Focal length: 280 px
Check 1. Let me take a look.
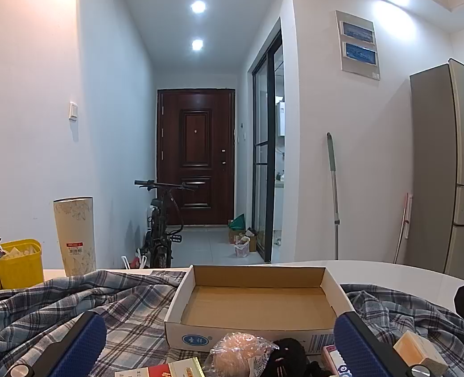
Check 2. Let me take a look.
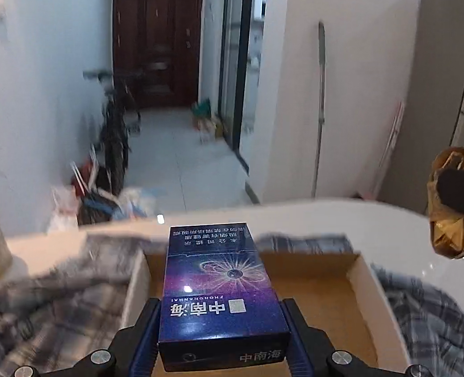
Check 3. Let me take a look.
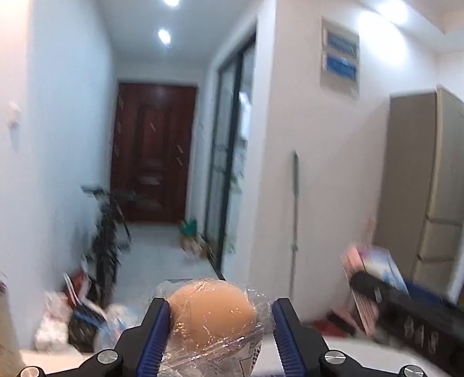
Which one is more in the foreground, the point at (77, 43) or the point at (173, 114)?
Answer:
the point at (77, 43)
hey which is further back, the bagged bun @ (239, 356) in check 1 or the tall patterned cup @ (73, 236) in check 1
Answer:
the tall patterned cup
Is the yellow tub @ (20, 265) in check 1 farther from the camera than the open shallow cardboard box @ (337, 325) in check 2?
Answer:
yes
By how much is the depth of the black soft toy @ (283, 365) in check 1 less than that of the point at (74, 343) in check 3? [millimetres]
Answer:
843 mm
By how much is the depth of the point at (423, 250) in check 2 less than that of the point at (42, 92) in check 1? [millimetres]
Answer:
526 mm
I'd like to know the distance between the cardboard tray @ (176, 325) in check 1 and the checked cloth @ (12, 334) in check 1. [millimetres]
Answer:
approx. 210 mm
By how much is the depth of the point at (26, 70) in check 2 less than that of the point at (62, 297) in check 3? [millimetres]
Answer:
341 mm
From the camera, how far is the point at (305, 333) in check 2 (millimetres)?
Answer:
approx. 82 mm
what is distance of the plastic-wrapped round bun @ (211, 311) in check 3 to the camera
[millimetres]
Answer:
approx. 107 mm
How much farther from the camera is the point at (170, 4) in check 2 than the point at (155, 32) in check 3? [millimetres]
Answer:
496 mm
